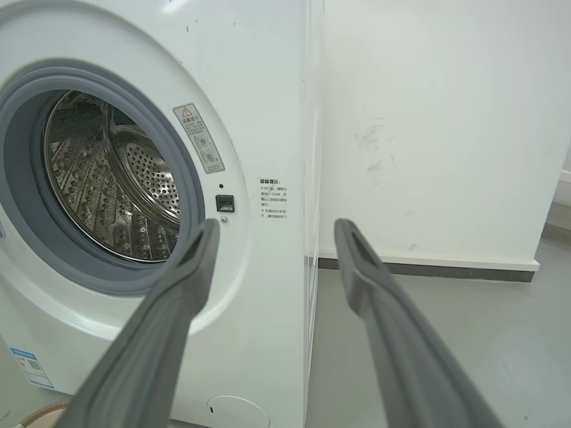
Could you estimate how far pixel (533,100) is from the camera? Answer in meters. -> ~0.775 m
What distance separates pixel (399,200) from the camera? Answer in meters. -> ~0.927 m
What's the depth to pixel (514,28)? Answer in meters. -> ~0.721 m
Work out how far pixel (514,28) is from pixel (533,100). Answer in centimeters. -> ~19.2 cm
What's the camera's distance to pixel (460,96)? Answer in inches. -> ~31.4 in
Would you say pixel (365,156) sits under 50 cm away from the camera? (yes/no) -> no
